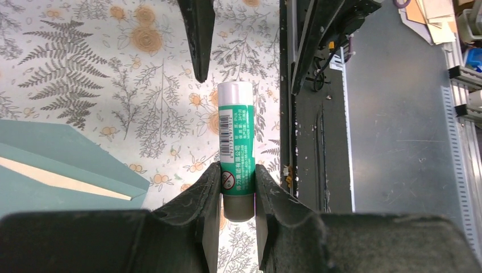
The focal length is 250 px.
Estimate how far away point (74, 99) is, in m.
0.322
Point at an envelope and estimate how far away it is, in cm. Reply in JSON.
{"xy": [62, 176], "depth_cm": 30.1}
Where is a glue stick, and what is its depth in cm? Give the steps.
Pixel: (235, 91)
Endpoints: (235, 81), (239, 221)
Span in the image = sqrt((239 - 235)^2 + (221 - 81)^2) = 140 px
Real span: about 7.4 cm
Distance = focal length * real span / span in the image = 250 * 7.4 / 140 = 13.2 cm
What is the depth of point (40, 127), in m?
0.302
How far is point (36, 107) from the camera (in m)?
0.305
